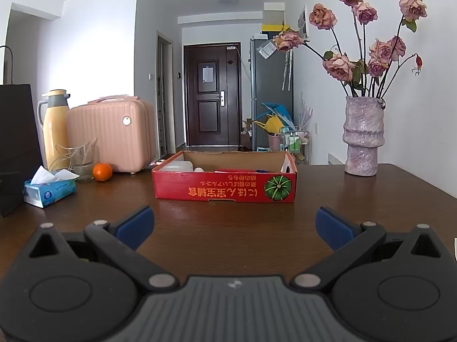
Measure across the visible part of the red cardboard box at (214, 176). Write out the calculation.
Actual size ≈ 32.2 cm
Edge pixels: (152, 176), (296, 177)
Size in the image = √((296 − 152)² + (177 − 176)²) = 144 px
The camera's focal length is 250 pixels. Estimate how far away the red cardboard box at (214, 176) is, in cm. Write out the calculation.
Distance from the camera = focal length × actual size ÷ size in the image = 250 × 32.2 ÷ 144 = 55.9 cm
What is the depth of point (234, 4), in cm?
386.8
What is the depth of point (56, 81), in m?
2.80
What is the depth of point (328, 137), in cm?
171.9
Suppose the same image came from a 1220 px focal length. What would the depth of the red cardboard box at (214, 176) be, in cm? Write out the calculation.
Distance from the camera = focal length × actual size ÷ size in the image = 1220 × 32.2 ÷ 144 = 272.8 cm
